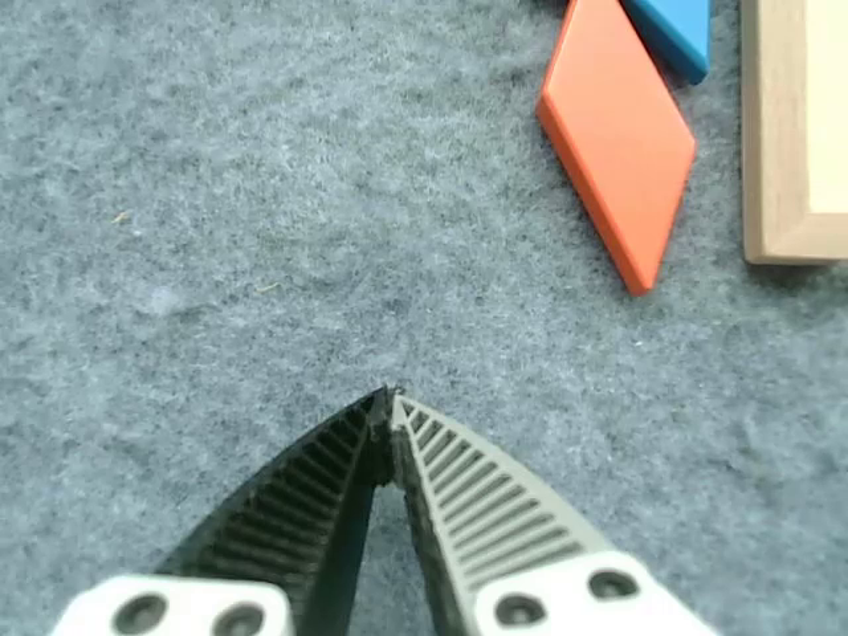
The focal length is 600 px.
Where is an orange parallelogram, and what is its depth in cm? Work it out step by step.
Position in the image: (623, 139)
Opposite edges: (566, 168), (677, 110)
Apparent size = sqrt((677 - 566)^2 + (168 - 110)^2) = 125 px
Real size ≈ 2.6 cm
Distance from the camera = focal length * real size / apparent size = 600 * 2.6 / 125 = 12.5 cm
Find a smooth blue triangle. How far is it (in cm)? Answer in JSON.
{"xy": [672, 27], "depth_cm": 12.9}
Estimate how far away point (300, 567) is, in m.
0.082
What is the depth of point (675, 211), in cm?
12.7
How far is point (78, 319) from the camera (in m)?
0.142
